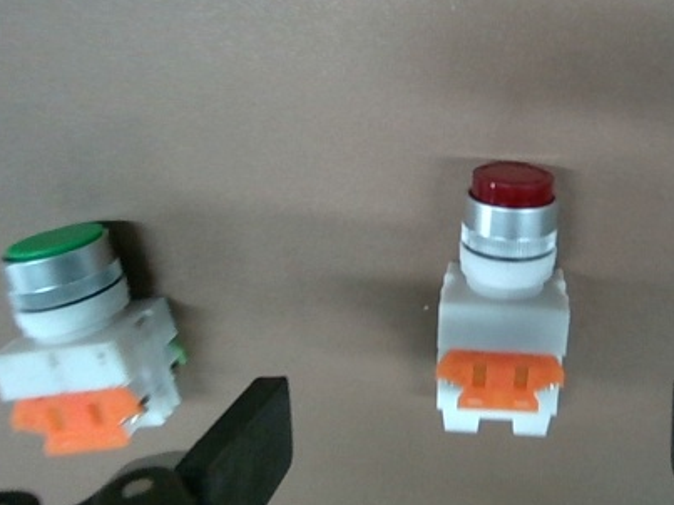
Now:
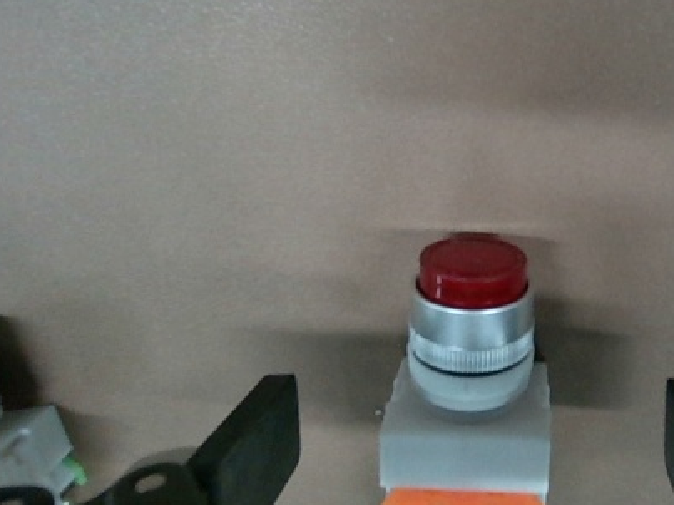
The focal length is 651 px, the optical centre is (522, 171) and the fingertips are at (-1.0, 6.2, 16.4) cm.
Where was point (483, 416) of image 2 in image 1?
[518, 294]
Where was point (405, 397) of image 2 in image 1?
[458, 277]
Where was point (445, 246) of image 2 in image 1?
[490, 167]
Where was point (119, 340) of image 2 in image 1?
[218, 253]
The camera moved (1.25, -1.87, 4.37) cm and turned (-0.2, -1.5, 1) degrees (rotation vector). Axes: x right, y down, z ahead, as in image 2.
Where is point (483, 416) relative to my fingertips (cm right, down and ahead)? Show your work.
Same point in image 1: (518, 294)
Lens distortion: small
Corrected for the turn = (518, 294) rotated by (0.2, 1.5, -1) degrees = (537, 292)
Parallax in y = 292 - 416 = -124 px
Pixels from centre = 292 - 171 = 121 px
Depth = (focal length * move down - pixels from centre * move ahead) / parallax = (651 * (-1.87) - 121 * 4.37) / (-124) = (-1217.37 - 528.77) / (-124) = -1746.14 / (-124) = 14.1 cm
Right of the camera = (x - centre x) * depth / focal length = (483 - 522) * 14.1 / 651 = -0.8 cm
Down from the camera = (y - centre y) * depth / focal length = (416 - 171) * 14.1 / 651 = 5.3 cm
Offset = (right, down, depth) - fingertips = (-0.8, 5.3, 14.1) - (-1.0, 6.2, 16.4) = (0.2, -0.9, -2.3) cm
Between the fingers? maybe
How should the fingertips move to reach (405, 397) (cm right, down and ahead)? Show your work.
Same point in image 1: (458, 277)
Lens distortion: small
Corrected for the turn = (458, 277) rotated by (0.2, 1.5, -1) degrees = (477, 275)
Parallax in y = 275 - 397 = -122 px
Pixels from centre = 275 - 171 = 104 px
Depth = (focal length * move down - pixels from centre * move ahead) / parallax = (651 * (-1.87) - 104 * 4.37) / (-122) = (-1217.37 - 454.48) / (-122) = -1671.85 / (-122) = 13.7 cm
Right of the camera = (x - centre x) * depth / focal length = (405 - 522) * 13.7 / 651 = -2.5 cm
Down from the camera = (y - centre y) * depth / focal length = (397 - 171) * 13.7 / 651 = 4.8 cm
Offset = (right, down, depth) - fingertips = (-2.5, 4.8, 13.7) - (-1.0, 6.2, 16.4) = (-1.5, -1.4, -2.7) cm
Between the fingers? maybe
